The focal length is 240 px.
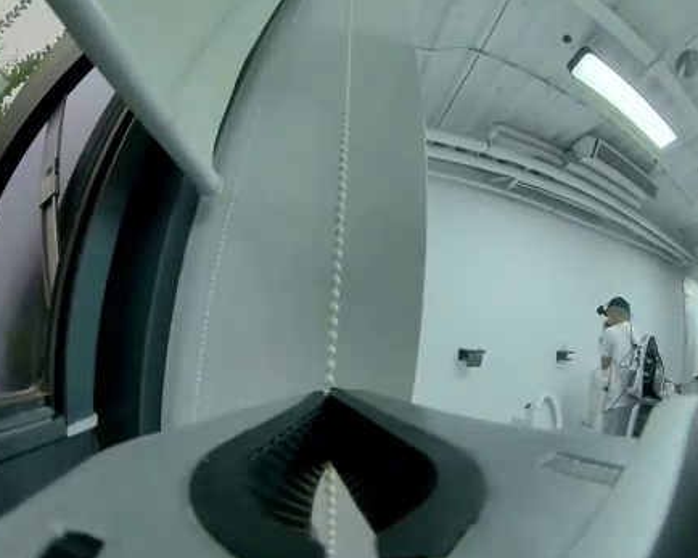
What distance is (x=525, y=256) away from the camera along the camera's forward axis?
6.305 ft

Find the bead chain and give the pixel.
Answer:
(340, 190)

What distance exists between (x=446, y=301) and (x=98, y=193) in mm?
1911

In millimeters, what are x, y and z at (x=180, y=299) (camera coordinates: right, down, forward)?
(-153, 20, 190)

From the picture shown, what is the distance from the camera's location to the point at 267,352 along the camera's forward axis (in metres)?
0.20

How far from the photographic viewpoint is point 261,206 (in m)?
0.21

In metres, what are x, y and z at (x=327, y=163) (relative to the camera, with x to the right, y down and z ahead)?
(-0.020, -0.117, 0.230)

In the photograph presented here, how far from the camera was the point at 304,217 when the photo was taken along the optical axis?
218 mm

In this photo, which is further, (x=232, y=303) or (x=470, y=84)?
(x=470, y=84)

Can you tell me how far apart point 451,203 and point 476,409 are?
1638 mm

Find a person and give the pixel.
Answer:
[618, 359]

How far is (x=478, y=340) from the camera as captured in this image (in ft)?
5.79

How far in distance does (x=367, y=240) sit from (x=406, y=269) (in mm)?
44

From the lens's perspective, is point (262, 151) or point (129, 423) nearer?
point (129, 423)

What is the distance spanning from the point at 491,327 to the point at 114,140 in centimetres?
217.4

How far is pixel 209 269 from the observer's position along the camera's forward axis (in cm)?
19.9

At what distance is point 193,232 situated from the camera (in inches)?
7.89

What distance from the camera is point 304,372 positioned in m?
0.20

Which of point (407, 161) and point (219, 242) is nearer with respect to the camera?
point (219, 242)
